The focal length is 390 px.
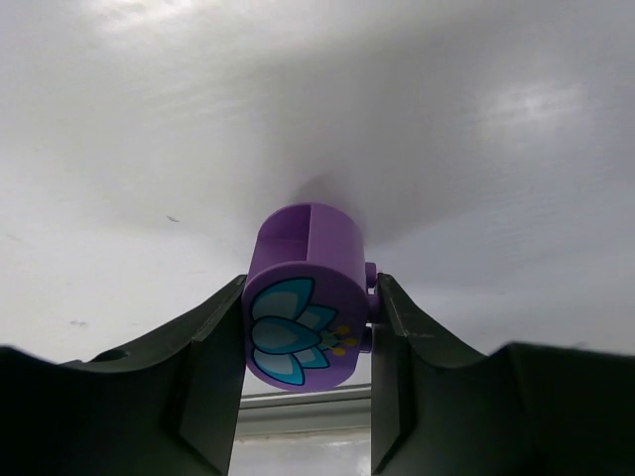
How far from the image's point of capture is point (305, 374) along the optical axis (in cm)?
13.3

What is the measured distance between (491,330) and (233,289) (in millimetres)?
136

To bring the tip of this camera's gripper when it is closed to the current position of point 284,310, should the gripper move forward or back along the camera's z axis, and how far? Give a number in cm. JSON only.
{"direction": "back", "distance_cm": 3.0}

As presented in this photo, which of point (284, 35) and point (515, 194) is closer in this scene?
point (284, 35)

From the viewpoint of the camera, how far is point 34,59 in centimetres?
12.7

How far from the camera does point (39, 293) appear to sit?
0.20 metres

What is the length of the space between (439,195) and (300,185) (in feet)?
0.17

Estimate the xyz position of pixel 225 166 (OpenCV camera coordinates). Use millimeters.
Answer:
(-34, -28, 146)

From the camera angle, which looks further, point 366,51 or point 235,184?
point 235,184

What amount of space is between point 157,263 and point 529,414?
0.571ft

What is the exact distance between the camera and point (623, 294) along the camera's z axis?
0.17m

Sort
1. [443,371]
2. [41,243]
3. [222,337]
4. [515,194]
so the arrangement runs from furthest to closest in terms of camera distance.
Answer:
[41,243] → [515,194] → [222,337] → [443,371]

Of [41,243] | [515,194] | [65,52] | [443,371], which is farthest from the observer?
[41,243]

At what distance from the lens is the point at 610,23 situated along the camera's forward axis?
4.32 inches

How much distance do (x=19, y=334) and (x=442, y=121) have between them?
0.829 ft

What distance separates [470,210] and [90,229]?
161 millimetres

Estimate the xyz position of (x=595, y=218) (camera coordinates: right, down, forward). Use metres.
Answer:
(0.108, -0.009, 0.150)

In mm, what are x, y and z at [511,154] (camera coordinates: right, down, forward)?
(68, -31, 136)

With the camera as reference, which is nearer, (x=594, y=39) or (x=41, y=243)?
(x=594, y=39)

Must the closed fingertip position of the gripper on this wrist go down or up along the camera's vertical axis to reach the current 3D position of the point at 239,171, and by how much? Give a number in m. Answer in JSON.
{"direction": "up", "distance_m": 0.043}

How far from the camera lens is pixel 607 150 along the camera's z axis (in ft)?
0.43

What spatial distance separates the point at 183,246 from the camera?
6.78 inches

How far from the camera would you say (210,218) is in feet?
0.53

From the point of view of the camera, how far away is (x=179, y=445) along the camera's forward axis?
77 millimetres

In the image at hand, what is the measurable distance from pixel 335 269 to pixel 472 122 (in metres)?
0.07

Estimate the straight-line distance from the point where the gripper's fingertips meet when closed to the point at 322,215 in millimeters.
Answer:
29

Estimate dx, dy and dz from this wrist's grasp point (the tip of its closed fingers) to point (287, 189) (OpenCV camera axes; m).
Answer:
(-0.006, -0.037, 0.002)
